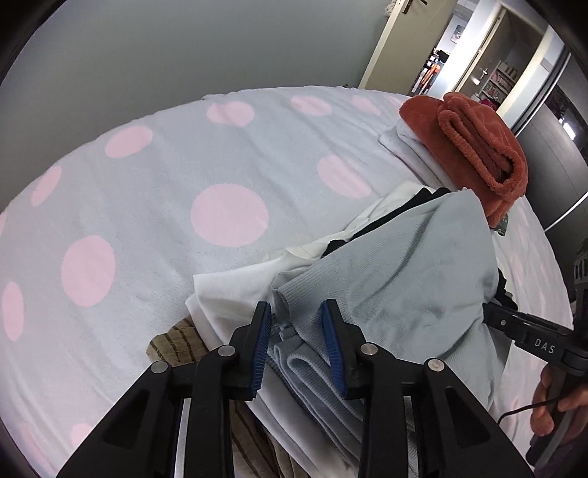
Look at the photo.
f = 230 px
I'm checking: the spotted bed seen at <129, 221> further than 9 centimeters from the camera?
Yes
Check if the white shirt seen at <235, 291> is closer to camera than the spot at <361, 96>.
Yes
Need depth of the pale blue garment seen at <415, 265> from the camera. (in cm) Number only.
13.7
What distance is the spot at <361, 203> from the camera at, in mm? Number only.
255
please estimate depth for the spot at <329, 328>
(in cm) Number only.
9.5
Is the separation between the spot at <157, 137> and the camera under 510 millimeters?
Yes
